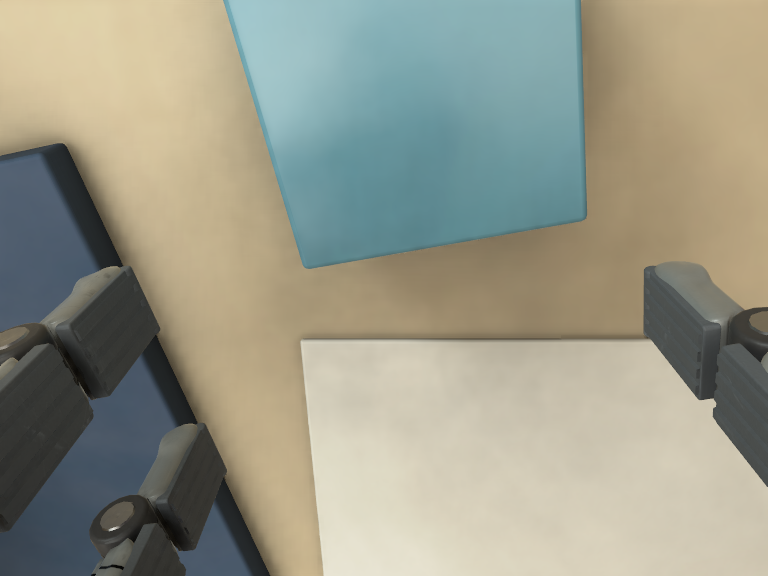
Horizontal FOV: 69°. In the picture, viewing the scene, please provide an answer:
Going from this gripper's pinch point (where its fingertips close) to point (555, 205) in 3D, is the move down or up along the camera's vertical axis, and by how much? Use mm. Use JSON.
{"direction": "up", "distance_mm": 36}

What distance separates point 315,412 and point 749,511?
0.707 feet

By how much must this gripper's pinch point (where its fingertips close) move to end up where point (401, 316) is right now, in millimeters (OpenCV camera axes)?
(2, -3, 69)

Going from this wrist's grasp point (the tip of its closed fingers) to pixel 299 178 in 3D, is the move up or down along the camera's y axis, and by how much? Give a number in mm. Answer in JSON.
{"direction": "up", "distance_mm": 43}

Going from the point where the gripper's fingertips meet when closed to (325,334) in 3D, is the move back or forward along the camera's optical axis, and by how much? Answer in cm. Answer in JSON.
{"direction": "forward", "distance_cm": 7.4}

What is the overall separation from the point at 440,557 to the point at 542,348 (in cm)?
13.7

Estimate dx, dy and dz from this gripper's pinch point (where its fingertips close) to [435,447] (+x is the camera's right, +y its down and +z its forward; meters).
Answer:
(0.018, 0.058, 0.098)

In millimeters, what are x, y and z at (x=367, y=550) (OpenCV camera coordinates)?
(-9, 136, 287)

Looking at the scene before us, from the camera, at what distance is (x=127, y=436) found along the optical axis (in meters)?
0.235

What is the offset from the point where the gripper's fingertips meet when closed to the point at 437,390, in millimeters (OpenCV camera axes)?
(18, 29, 83)

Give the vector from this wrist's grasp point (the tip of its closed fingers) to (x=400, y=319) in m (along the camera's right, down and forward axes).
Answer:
(0.001, -0.002, 0.070)

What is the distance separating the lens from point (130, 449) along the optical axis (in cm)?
23.8

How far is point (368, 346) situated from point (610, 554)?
6.98 inches

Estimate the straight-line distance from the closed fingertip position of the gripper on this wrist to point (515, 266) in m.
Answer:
0.077

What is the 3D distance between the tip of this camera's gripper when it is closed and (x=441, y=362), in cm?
8.0

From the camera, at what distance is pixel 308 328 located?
0.226m

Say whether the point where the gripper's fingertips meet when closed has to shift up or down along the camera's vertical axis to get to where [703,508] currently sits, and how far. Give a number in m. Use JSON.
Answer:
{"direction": "down", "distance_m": 0.092}

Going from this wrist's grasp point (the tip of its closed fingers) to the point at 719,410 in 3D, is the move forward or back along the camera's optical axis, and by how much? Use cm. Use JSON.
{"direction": "back", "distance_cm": 3.9}

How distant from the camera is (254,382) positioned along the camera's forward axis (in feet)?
0.787

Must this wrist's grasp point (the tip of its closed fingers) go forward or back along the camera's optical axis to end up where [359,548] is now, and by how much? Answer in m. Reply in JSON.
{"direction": "forward", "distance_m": 0.133}
